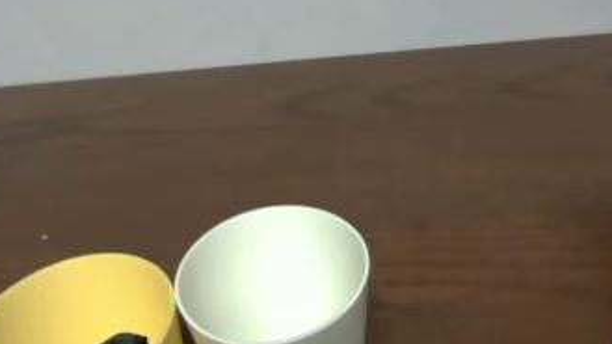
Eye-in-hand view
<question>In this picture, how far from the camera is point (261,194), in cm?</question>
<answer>Approximately 42.6 cm.</answer>
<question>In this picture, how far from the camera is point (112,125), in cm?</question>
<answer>Approximately 53.7 cm.</answer>
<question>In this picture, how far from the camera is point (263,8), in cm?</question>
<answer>Approximately 57.6 cm.</answer>
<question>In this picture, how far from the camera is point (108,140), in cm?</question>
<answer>Approximately 51.5 cm.</answer>
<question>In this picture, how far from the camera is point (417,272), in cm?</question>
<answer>Approximately 34.4 cm.</answer>
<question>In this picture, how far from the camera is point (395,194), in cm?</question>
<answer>Approximately 40.7 cm.</answer>
